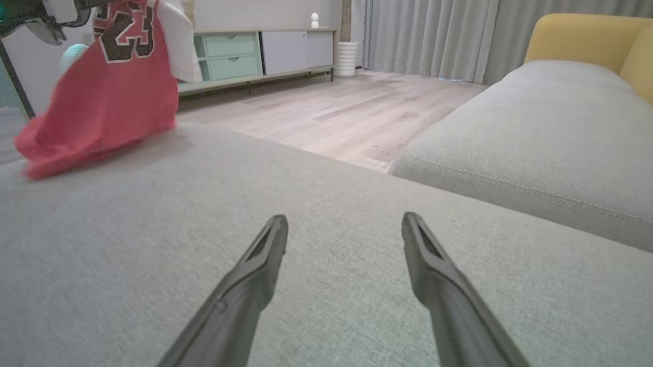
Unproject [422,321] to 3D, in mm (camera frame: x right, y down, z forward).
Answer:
(55, 79, 154)

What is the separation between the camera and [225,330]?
6.3 centimetres

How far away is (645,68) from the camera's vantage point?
1.23 m

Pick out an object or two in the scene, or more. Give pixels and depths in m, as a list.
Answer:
- TV cabinet [248, 57]: 2.235 m
- garment [105, 90]: 0.355 m

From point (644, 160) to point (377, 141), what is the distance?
1.15m

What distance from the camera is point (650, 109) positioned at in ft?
2.44

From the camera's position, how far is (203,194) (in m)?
0.29

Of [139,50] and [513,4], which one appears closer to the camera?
[139,50]

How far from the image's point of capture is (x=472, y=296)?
68 millimetres

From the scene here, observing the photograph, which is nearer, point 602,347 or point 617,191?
point 602,347

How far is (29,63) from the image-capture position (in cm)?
163.3

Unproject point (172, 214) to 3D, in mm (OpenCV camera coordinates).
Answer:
(-138, 28, 259)

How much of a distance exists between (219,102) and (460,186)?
2.20 m

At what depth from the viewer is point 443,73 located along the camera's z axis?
3.29m

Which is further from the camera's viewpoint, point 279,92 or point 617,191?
point 279,92

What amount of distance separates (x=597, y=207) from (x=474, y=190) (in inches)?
6.08

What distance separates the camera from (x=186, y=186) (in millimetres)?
306

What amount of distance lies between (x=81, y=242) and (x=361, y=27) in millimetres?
4108
